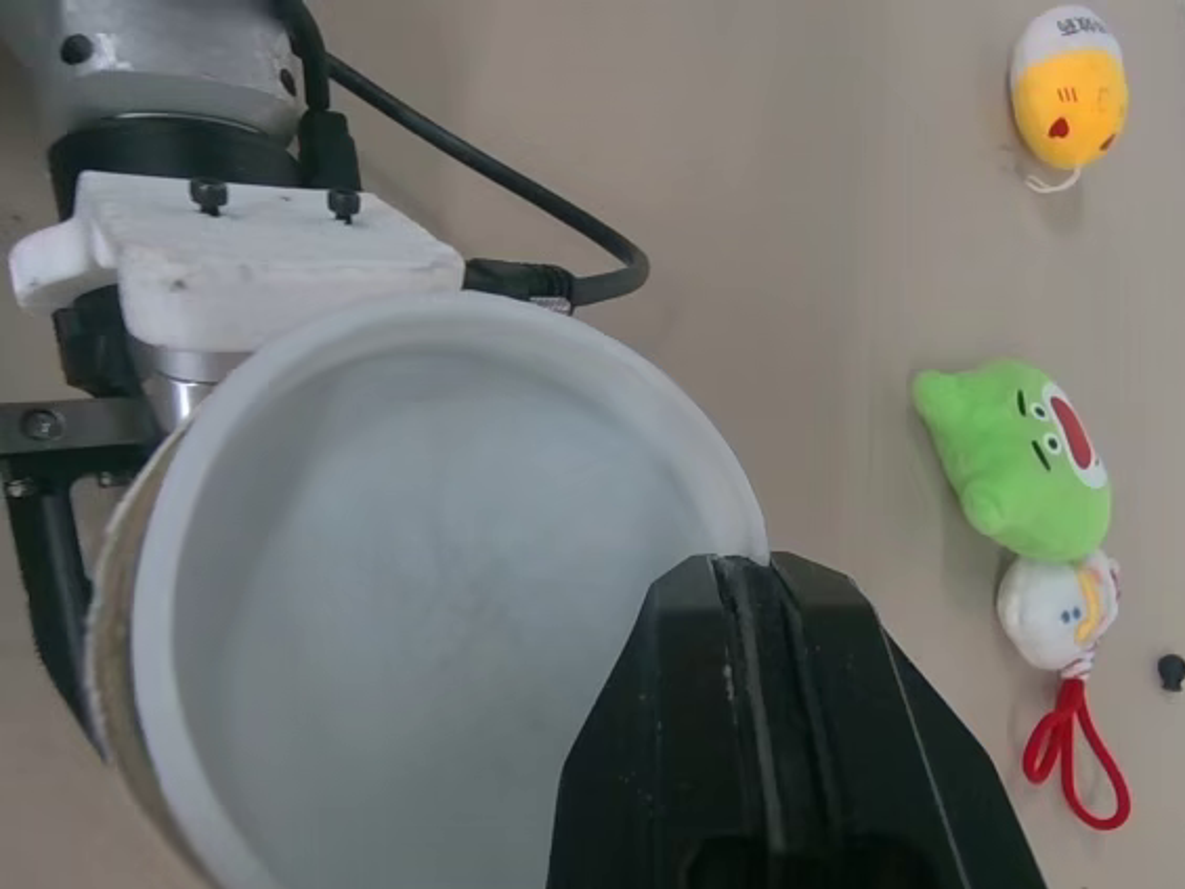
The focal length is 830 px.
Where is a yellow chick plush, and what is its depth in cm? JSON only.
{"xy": [1068, 87], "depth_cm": 45.0}
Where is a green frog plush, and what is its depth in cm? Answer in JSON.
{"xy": [1018, 449], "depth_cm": 35.4}
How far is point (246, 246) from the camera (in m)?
0.126
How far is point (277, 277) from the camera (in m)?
0.124
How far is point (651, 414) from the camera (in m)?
0.103
